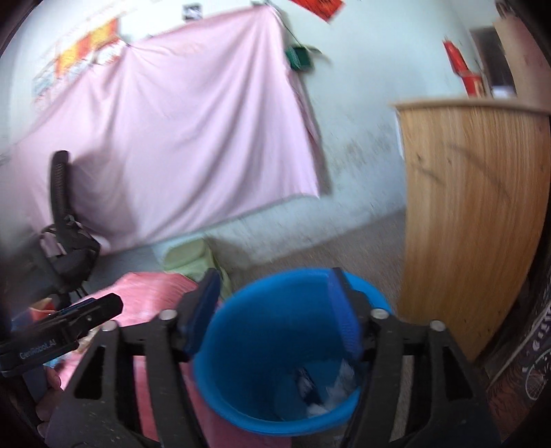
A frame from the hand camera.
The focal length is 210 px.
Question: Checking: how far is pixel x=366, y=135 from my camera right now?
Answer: Roughly 110.3 centimetres.

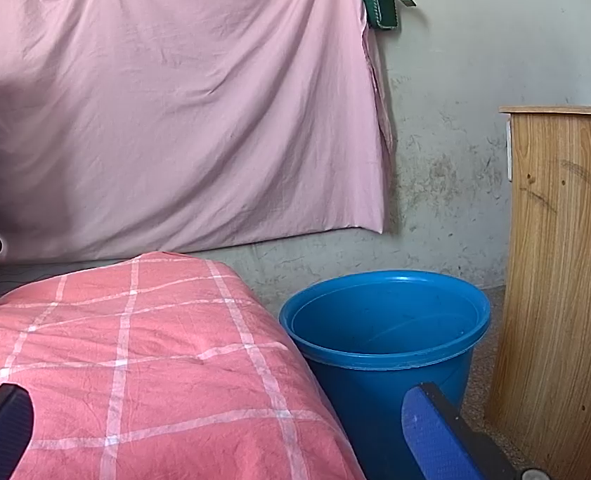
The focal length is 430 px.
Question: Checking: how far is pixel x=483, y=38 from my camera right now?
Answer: Roughly 145.3 centimetres.

